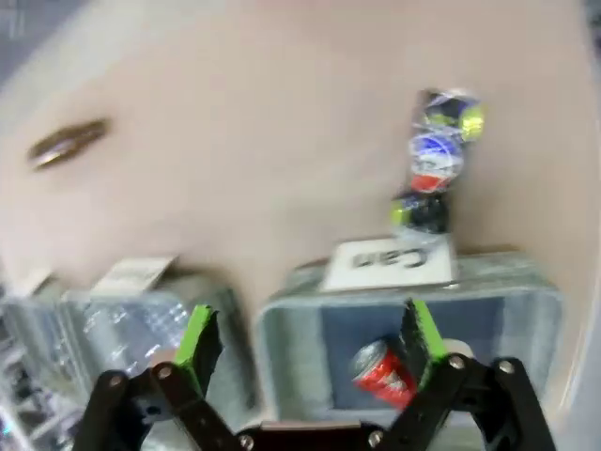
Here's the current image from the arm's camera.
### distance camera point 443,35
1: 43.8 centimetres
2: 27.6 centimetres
2: 27.6 centimetres

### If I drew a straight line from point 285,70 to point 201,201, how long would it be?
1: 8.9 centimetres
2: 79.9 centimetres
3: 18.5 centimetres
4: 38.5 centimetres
3: 18.5 centimetres

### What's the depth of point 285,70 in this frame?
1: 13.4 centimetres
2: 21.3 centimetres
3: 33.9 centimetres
3: 33.9 centimetres

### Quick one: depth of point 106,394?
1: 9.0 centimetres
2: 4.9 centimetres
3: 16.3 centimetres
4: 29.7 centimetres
1: 9.0 centimetres

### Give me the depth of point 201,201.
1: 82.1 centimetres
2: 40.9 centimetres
2: 40.9 centimetres

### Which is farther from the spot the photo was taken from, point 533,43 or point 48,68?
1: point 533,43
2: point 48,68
2: point 48,68

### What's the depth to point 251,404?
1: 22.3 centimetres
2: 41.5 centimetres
2: 41.5 centimetres

